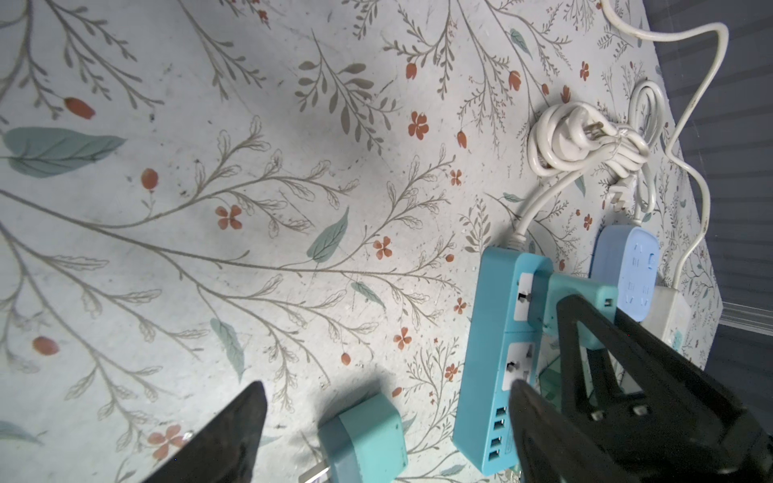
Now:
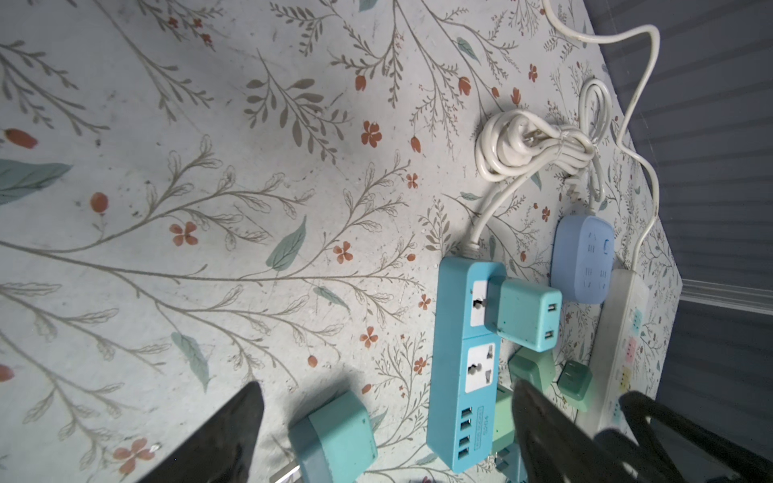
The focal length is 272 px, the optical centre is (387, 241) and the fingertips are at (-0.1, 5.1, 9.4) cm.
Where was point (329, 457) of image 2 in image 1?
[360, 461]
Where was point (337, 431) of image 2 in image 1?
[372, 433]
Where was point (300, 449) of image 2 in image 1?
[331, 450]
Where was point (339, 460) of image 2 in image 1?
[370, 465]
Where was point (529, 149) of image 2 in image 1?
[589, 142]
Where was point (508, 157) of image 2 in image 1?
[564, 151]
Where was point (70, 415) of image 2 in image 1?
[109, 395]
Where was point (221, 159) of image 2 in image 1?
[269, 142]
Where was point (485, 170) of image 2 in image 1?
[537, 164]
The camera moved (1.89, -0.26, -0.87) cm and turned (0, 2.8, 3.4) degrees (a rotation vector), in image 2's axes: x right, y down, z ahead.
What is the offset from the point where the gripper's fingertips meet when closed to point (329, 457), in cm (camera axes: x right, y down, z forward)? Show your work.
Same point in image 1: (360, 461)
Lens distortion: small
Corrected for the turn = (360, 461) rotated by (0, -2.8, -3.4) degrees = (360, 464)
Disparity in x = 360 - 329 = 31 px
Pixels from centre = 360 - 387 = -27 px
Depth = (focal length * move right - pixels from centre * move ahead) / disparity = (272 * 1.89 - (-27) * (-0.87)) / 31 = (514.08 - 23.49) / 31 = 490.59 / 31 = 15.8 cm
Right of the camera ~ -3.4 cm
Down from the camera ~ 11.8 cm
From the fingertips = (right, down, depth) - fingertips = (-3.4, 11.8, 15.8) - (-0.1, 5.1, 9.4) = (-3.3, 6.7, 6.4) cm
Is that point where the fingertips would close? no
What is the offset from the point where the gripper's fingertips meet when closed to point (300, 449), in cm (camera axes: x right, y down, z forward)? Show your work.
Same point in image 1: (331, 450)
Lens distortion: small
Corrected for the turn = (331, 450) rotated by (0, -2.8, -3.4) degrees = (330, 456)
Disparity in x = 330 - 300 = 30 px
Pixels from centre = 330 - 387 = -57 px
Depth = (focal length * move right - pixels from centre * move ahead) / disparity = (272 * 1.89 - (-57) * (-0.87)) / 30 = (514.08 - 49.59) / 30 = 464.49 / 30 = 15.5 cm
Right of the camera ~ -5.0 cm
Down from the camera ~ 11.1 cm
From the fingertips = (right, down, depth) - fingertips = (-5.0, 11.1, 15.5) - (-0.1, 5.1, 9.4) = (-4.9, 6.0, 6.1) cm
Is that point where the fingertips would close? no
